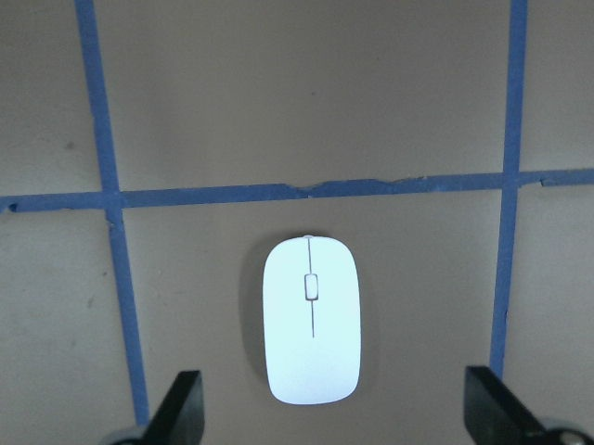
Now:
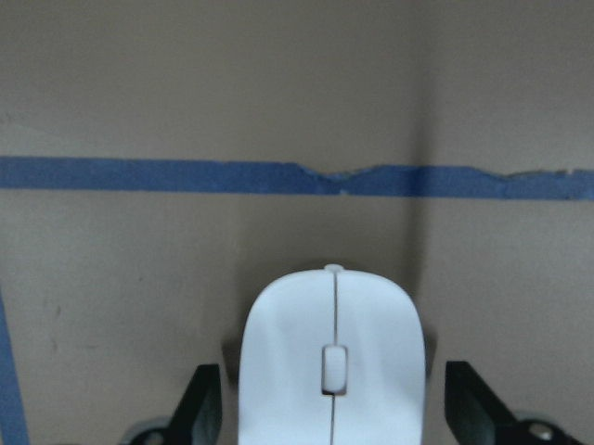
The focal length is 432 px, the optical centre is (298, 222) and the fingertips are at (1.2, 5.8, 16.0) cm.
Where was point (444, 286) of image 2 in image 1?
[366, 243]
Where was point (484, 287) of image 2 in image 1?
[386, 243]
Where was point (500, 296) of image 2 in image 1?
[395, 247]
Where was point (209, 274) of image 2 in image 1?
[242, 245]
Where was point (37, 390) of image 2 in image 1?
[148, 324]
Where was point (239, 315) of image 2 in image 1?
[259, 266]
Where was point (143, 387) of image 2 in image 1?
[208, 313]
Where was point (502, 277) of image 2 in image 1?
[395, 237]
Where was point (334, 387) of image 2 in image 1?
[312, 296]
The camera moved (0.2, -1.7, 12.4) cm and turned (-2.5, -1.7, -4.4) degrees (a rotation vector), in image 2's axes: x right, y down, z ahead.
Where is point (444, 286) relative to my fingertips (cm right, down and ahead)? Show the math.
Same point in image 1: (366, 243)
Lens distortion: small
Without the rotation = (366, 243) rotated by (2.5, 1.7, 4.4) degrees = (378, 230)
Disparity in x = 378 - 444 = -66 px
Pixels from centre = 378 - 298 = 80 px
Depth = (focal length * move right - pixels from centre * move ahead) / disparity = (432 * 0.2 - 80 * 12.4) / (-66) = (86.4 - 992) / (-66) = -905.6 / (-66) = 13.7 cm
Right of the camera = (x - centre x) * depth / focal length = (444 - 298) * 13.7 / 432 = 4.6 cm
Down from the camera = (y - centre y) * depth / focal length = (286 - 222) * 13.7 / 432 = 2.0 cm
Offset = (right, down, depth) - fingertips = (4.6, 2.0, 13.7) - (1.2, 5.8, 16.0) = (3.4, -3.8, -2.3) cm
Between the fingers? no
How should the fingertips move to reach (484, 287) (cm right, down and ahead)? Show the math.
Same point in image 1: (386, 243)
Lens distortion: small
Without the rotation = (386, 243) rotated by (2.5, 1.7, 4.4) degrees = (398, 231)
Disparity in x = 398 - 484 = -86 px
Pixels from centre = 398 - 298 = 100 px
Depth = (focal length * move right - pixels from centre * move ahead) / disparity = (432 * 0.2 - 100 * 12.4) / (-86) = (86.4 - 1240) / (-86) = -1153.6 / (-86) = 13.4 cm
Right of the camera = (x - centre x) * depth / focal length = (484 - 298) * 13.4 / 432 = 5.8 cm
Down from the camera = (y - centre y) * depth / focal length = (287 - 222) * 13.4 / 432 = 2.0 cm
Offset = (right, down, depth) - fingertips = (5.8, 2.0, 13.4) - (1.2, 5.8, 16.0) = (4.6, -3.8, -2.6) cm
Between the fingers? no
